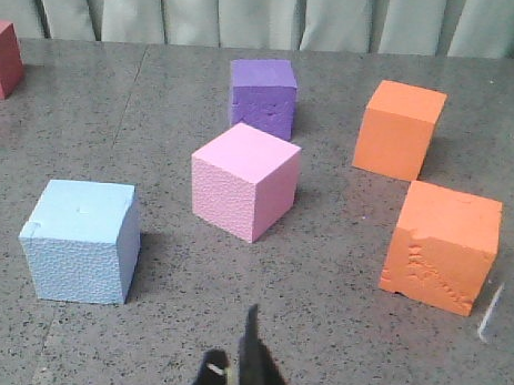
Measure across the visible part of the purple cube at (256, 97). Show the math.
Real span ~ 6.1 cm
Endpoints: (230, 96), (296, 100)
Apparent span = sqrt((296 - 230)**2 + (100 - 96)**2) = 66 px
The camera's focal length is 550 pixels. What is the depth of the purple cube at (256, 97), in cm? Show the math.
Depth = focal length * real span / apparent span = 550 * 6.1 / 66 = 50.8 cm
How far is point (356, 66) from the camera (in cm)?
67.2
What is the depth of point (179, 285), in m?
0.392
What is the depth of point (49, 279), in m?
0.365
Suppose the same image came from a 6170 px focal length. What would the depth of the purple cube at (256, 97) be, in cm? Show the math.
Depth = focal length * real span / apparent span = 6170 * 6.1 / 66 = 570.3 cm
